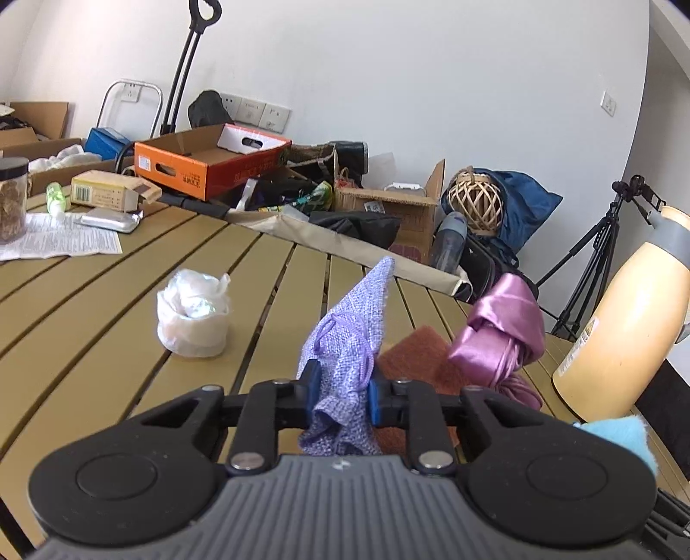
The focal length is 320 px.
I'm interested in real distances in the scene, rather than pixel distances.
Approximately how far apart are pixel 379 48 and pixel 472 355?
108.1 cm

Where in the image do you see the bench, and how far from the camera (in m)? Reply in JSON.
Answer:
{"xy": [108, 310], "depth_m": 0.226}

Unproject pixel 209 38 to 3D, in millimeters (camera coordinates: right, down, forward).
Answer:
(-466, -868, 796)

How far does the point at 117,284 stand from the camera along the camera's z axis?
0.862 feet

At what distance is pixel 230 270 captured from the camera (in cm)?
37.8

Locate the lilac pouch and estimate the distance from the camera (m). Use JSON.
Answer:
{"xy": [349, 340], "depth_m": 0.133}

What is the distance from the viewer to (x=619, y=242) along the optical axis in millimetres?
1527

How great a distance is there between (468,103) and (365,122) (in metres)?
0.37

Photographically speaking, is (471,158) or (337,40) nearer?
(337,40)

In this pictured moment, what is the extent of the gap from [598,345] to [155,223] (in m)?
0.65

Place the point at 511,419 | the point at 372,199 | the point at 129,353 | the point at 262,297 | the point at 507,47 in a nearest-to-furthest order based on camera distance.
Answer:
the point at 511,419 < the point at 129,353 < the point at 262,297 < the point at 372,199 < the point at 507,47

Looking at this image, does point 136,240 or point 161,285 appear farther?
point 136,240

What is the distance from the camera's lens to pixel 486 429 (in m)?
0.07

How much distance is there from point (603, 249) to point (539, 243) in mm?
295

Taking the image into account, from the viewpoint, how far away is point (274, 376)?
0.799ft

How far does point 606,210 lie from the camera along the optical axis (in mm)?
1053

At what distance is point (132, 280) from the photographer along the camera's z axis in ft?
0.92

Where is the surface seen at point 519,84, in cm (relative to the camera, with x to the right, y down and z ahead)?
(64.6, -74.7, 87.7)

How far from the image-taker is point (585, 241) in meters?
0.88
